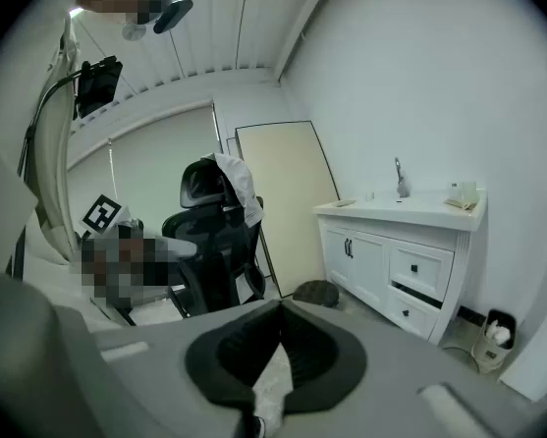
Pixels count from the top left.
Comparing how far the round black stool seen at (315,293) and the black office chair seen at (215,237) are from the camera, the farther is the round black stool.
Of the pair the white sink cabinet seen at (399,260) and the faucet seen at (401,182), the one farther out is the faucet.
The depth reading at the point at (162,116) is 173.3 cm.
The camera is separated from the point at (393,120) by 70.9 cm.
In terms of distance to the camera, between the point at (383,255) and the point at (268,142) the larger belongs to the point at (268,142).
